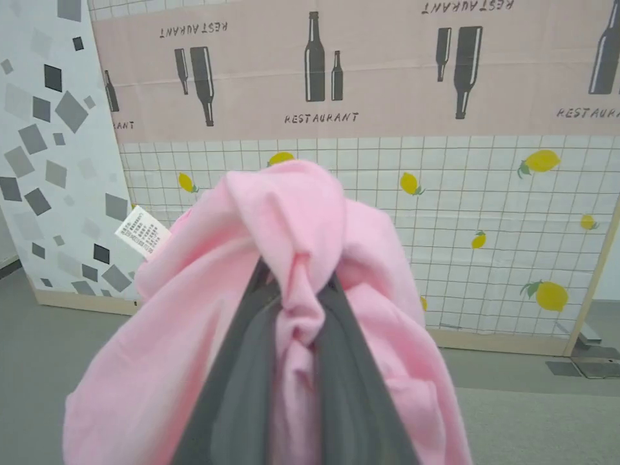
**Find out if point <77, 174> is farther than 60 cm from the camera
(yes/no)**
Yes.

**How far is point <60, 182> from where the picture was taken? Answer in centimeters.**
Approximately 84.5 cm.

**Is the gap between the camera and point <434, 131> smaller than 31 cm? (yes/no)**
No.

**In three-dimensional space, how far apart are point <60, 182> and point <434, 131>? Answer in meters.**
Approximately 0.998 m.

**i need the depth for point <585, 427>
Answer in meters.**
Approximately 0.358 m.

